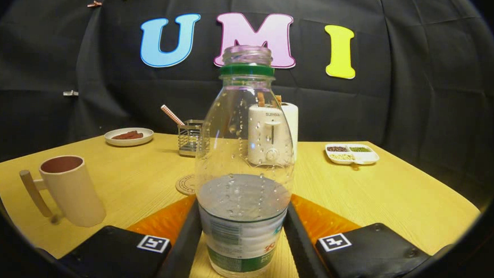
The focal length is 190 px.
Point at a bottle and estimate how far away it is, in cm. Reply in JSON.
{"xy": [245, 153], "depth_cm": 9.6}
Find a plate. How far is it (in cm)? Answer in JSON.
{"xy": [121, 142], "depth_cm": 53.7}
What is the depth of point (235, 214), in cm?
9.3
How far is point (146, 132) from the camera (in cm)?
69.6
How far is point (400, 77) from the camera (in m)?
0.616
